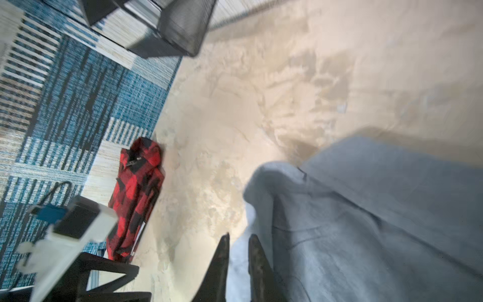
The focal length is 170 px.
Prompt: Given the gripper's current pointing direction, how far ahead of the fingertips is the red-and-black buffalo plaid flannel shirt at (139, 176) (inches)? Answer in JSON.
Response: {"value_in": 9.3}

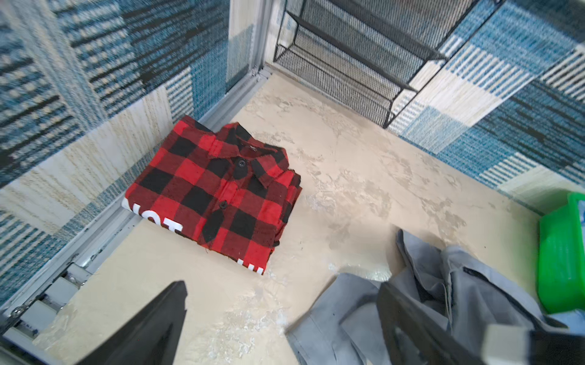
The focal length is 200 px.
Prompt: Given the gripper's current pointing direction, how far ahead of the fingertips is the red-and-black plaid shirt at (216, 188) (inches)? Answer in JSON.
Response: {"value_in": 9.8}

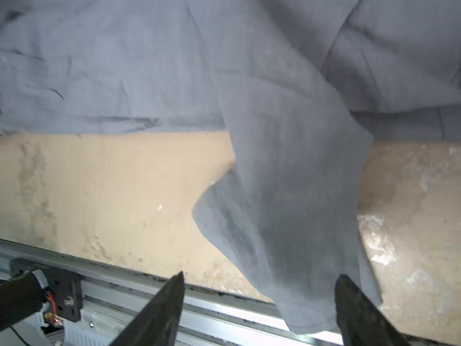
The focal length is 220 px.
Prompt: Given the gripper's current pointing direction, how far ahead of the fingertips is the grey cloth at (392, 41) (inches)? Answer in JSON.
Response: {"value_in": 4.1}

